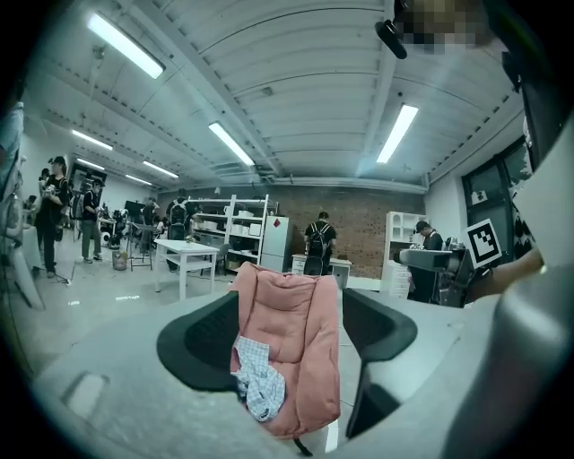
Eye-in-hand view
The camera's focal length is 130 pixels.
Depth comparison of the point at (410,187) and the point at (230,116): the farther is the point at (410,187).
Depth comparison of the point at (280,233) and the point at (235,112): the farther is the point at (280,233).
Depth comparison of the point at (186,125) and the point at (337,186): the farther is the point at (337,186).
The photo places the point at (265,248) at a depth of 2.9 m.
